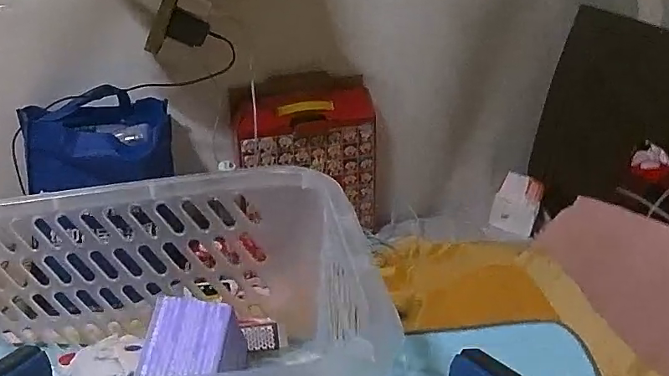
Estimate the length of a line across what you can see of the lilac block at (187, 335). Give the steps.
Physical size ≈ 4.2 cm
Edge pixels: (145, 340), (238, 331)
Apparent size = √((238 − 145)² + (340 − 331)²) = 93 px
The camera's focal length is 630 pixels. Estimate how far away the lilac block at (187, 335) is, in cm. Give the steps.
Depth = focal length × physical size / apparent size = 630 × 4.2 / 93 = 28.5 cm
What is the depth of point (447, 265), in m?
0.892
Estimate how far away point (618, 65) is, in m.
1.000
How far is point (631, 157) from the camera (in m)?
0.925
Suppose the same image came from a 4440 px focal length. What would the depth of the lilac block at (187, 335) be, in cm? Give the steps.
Depth = focal length × physical size / apparent size = 4440 × 4.2 / 93 = 200.5 cm
